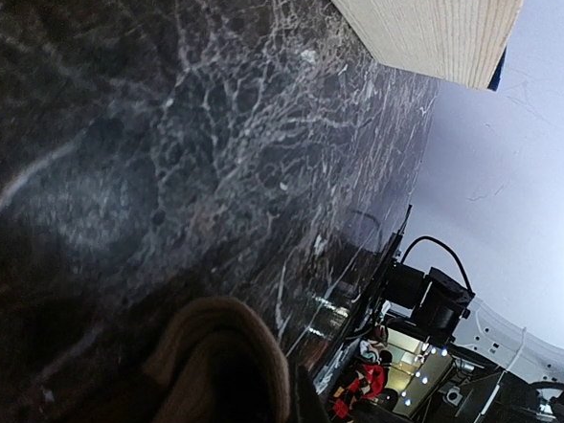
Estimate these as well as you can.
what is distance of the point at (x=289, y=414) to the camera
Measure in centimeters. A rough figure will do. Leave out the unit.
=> 7
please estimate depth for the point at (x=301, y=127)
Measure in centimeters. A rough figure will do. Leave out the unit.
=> 10
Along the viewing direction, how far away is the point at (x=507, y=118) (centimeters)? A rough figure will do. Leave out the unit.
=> 49
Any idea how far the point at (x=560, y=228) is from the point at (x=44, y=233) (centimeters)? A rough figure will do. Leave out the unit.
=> 75
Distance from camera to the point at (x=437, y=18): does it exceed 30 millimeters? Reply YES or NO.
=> YES
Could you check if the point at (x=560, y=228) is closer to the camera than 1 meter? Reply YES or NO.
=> YES
